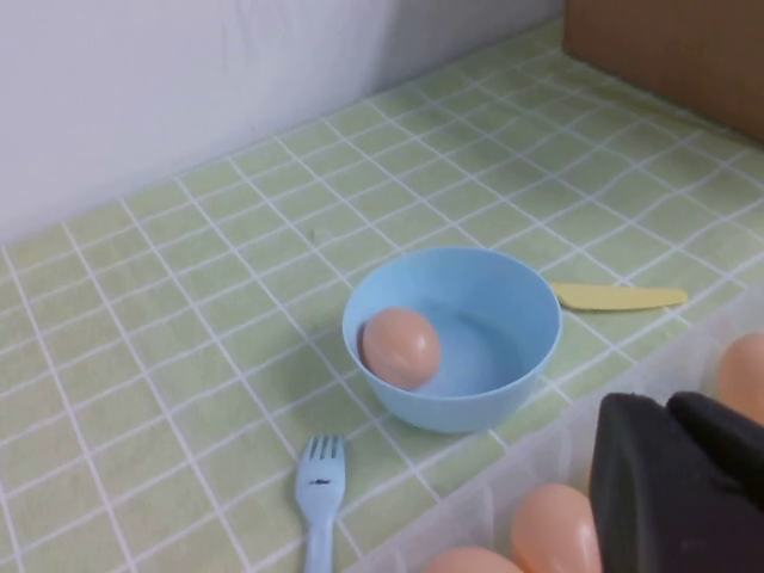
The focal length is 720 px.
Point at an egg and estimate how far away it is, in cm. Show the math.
Pixel: (399, 339)
Edges: (372, 319), (431, 378)
Size in the image = sqrt((431 - 372)**2 + (378 - 319)**2) = 83 px
Physical size ~ 4.9 cm
Distance = focal length * physical size / size in the image = 720 * 4.9 / 83 = 42.5 cm
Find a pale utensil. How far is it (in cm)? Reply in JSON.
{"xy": [574, 295], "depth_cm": 48.0}
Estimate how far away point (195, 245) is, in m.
0.579
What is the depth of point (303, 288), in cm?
52.3
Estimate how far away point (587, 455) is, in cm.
35.6
